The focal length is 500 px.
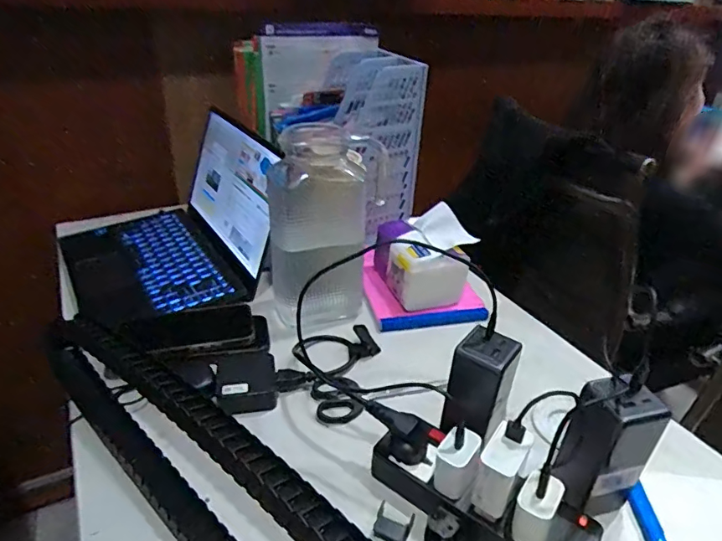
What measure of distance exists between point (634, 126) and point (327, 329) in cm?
73.7

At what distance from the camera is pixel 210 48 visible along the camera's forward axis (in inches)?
41.82

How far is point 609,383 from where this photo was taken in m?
0.429

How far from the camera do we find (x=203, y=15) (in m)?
1.005

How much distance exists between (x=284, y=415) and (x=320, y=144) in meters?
0.340

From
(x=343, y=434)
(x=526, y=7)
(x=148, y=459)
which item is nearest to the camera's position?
(x=148, y=459)

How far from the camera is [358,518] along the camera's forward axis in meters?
0.482

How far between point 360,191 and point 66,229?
2.087 ft

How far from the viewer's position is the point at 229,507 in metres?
0.458

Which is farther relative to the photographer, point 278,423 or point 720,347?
point 720,347

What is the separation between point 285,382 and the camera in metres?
0.579

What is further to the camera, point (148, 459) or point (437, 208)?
point (437, 208)

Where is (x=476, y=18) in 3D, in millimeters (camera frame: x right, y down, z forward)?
(277, -605, 1193)

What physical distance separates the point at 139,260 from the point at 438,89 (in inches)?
33.15

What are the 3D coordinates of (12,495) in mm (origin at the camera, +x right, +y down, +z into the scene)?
(-806, 519, 1145)

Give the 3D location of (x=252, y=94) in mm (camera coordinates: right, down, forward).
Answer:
(-188, -306, 860)

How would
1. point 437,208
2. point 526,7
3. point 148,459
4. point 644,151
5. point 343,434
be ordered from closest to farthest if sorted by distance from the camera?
point 148,459, point 343,434, point 437,208, point 644,151, point 526,7

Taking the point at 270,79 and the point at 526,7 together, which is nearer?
the point at 270,79

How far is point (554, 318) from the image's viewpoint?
1.094 meters

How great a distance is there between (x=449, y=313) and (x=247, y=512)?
1.318ft

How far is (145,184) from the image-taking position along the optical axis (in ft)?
3.403

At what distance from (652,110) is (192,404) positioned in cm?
97.7

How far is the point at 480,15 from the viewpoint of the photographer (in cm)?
119.2
